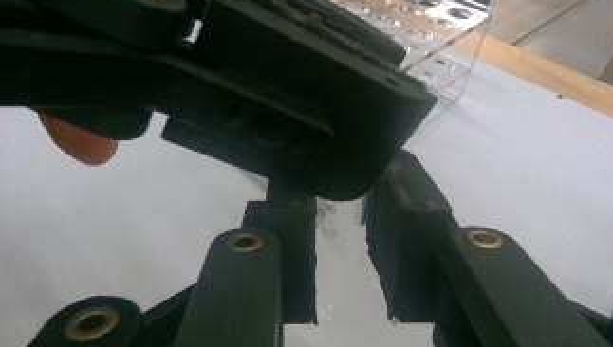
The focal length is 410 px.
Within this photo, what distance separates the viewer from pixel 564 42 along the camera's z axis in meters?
2.004

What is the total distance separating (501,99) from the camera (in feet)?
1.082

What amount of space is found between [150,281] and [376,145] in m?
0.170

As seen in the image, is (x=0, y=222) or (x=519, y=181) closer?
(x=0, y=222)

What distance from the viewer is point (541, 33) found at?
2.053 meters

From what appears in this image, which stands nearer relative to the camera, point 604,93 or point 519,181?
point 519,181

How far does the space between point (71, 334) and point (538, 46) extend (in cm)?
229.1

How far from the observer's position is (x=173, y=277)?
0.661ft

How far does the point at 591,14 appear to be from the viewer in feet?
7.494

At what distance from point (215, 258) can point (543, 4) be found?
279.6 cm

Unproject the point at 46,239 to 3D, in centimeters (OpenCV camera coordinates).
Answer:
(-13.4, 3.4, 21.2)

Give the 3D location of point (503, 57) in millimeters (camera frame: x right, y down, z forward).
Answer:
(204, -120, 425)

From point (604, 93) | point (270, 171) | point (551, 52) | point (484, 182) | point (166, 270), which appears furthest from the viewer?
point (551, 52)

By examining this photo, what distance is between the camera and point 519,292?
63mm

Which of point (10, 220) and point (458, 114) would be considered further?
point (458, 114)

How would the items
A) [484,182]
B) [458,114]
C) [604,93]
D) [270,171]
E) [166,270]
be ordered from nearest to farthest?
1. [270,171]
2. [166,270]
3. [484,182]
4. [458,114]
5. [604,93]

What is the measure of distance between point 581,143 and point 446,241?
27.9 cm

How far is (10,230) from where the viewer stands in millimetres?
215

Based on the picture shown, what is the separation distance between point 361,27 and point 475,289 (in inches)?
2.16

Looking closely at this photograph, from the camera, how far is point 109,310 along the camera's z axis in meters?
0.066

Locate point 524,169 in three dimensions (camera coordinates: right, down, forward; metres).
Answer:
(0.145, -0.002, 0.272)

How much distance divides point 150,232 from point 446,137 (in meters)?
0.203

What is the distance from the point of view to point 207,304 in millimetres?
65
